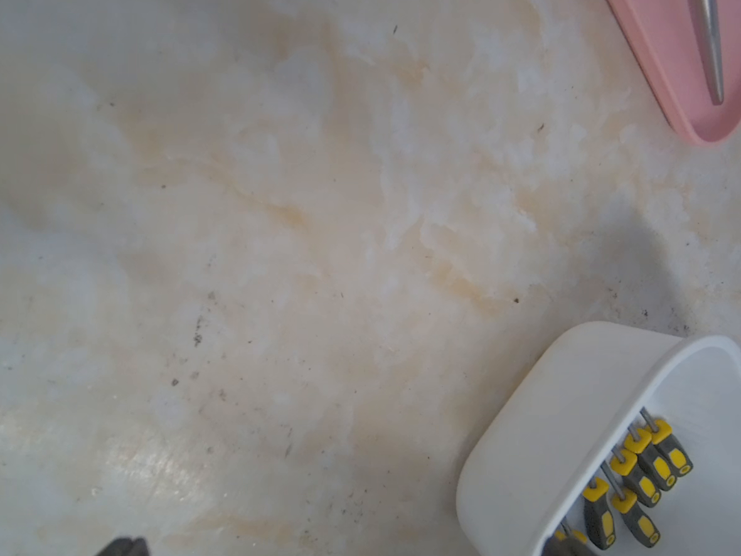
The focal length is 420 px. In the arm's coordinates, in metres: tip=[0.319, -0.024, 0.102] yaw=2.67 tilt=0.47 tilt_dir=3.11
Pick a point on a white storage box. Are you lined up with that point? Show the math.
White storage box: pixel (613, 369)
Going straight down, the gripper lands at: (237, 379)
Error right in the image: about 0.162 m
Error up in the image: about -0.006 m, ignoring height (the point only appears above the landing spot because of the viewpoint)
Image right, in the arm's axes = (cos(yaw), sin(yaw)) = (cos(2.67), sin(2.67)) = (-0.891, 0.454)
Image up, in the arm's axes = (-sin(yaw), cos(yaw)) = (-0.454, -0.891)
Move = error right * image right + error up * image up = 0.162 * (-0.891, 0.454) + (-0.006) * (-0.454, -0.891) = (-0.142, 0.079) m
Target = tip + move = (0.319, -0.024) + (-0.142, 0.079) = (0.177, 0.055) m
Distance to move = sqrt((-0.142)^2 + 0.079^2) = 0.162 m
Lined up (within 0.02 m)? 0.162 >= 0.02, so no
